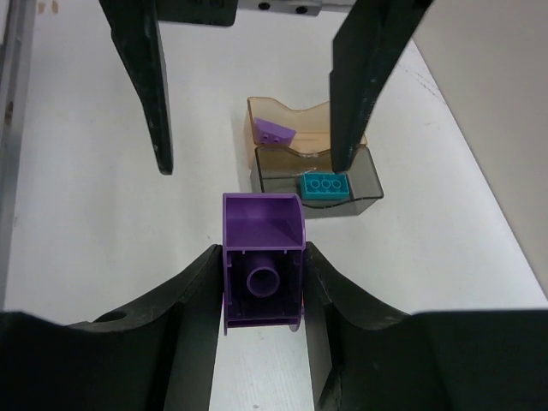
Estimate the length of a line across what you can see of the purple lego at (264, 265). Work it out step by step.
Actual span: about 5.5 cm
Edges: (264, 193), (264, 324)
Span in the image = 324 - 193 = 131 px
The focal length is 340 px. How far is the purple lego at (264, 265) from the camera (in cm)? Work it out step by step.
Depth = focal length * actual span / span in the image = 340 * 5.5 / 131 = 14.3 cm
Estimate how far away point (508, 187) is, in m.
0.54
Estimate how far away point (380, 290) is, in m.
0.44
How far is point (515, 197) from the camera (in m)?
0.53
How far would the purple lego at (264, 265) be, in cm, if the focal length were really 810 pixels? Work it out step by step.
Depth = focal length * actual span / span in the image = 810 * 5.5 / 131 = 34.0 cm
